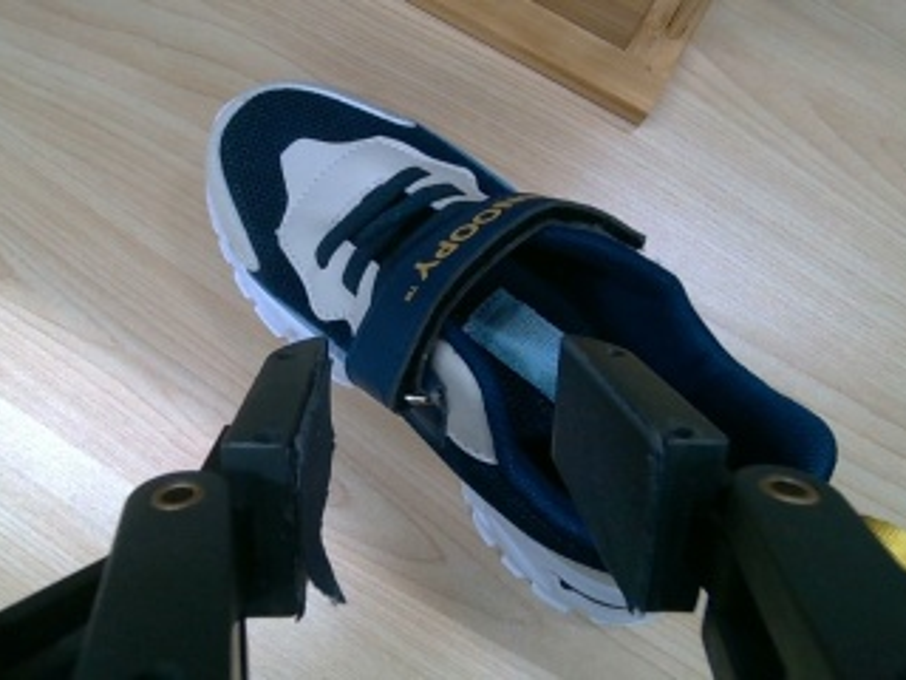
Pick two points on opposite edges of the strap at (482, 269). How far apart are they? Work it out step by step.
True size ≈ 6.7 cm
Opposite edges: (346, 362), (578, 204)
Size in the image = √((578 - 346)² + (362 - 204)²) = 281 px
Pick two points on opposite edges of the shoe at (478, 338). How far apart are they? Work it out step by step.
True size ≈ 7.1 cm
Opposite edges: (401, 415), (604, 214)
Size in the image = √((604 - 401)² + (415 - 214)²) = 286 px
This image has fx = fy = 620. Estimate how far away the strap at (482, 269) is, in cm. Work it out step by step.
Distance = focal length × true size / size in the image = 620 × 6.7 / 281 = 14.8 cm
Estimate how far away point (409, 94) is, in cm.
25.2
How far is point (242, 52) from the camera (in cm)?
25.4
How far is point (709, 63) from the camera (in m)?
0.255
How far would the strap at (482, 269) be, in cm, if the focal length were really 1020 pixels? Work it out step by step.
Distance = focal length × true size / size in the image = 1020 × 6.7 / 281 = 24.3 cm
